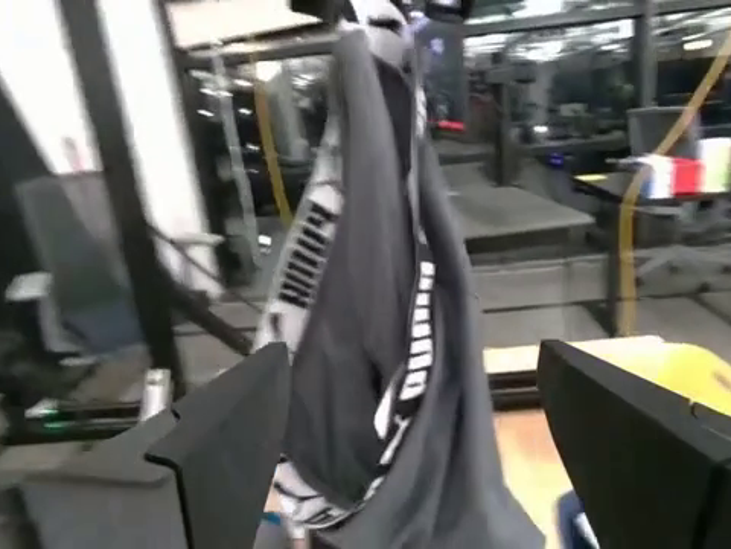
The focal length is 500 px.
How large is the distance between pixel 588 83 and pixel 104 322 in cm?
355.9

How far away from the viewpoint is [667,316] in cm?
268.9

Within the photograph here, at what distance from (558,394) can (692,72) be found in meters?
4.353

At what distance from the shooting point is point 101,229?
283.5 centimetres

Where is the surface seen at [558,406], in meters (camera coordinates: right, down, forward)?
(0.037, 0.025, 0.094)

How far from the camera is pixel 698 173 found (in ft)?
7.939

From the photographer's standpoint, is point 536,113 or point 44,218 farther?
point 536,113

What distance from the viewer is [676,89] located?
3514 mm

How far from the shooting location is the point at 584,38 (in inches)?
136.25

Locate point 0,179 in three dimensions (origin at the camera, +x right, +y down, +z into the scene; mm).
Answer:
(-1708, -446, 2312)

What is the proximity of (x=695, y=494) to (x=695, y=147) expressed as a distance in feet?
9.886

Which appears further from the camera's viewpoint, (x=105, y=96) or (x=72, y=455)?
(x=72, y=455)

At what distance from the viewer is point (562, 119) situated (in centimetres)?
362.2

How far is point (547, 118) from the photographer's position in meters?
3.627

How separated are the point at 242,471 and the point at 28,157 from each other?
9.990 feet

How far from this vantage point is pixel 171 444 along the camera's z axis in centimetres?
6.3

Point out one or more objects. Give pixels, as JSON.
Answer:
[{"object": "garment", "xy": [381, 305]}]

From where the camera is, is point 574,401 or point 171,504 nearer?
point 171,504
